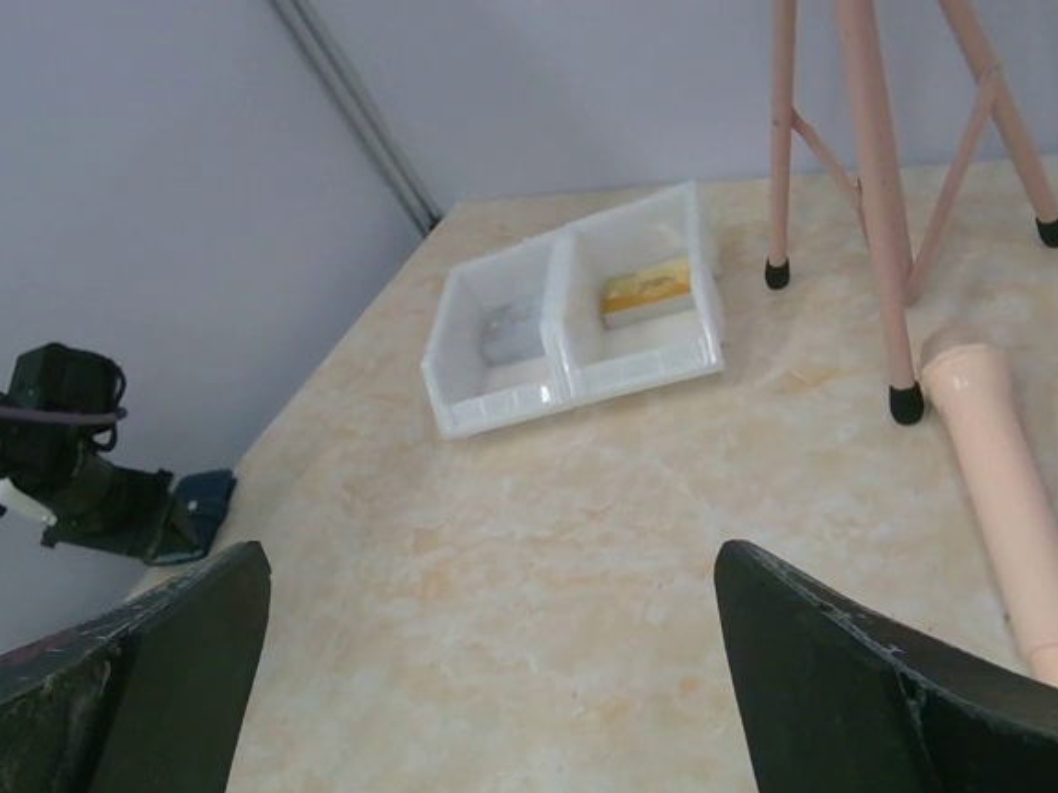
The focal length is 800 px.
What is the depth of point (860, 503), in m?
0.49
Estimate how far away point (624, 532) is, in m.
0.56
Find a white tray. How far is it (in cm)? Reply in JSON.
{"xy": [589, 363], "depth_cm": 64.0}
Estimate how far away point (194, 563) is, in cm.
78.7
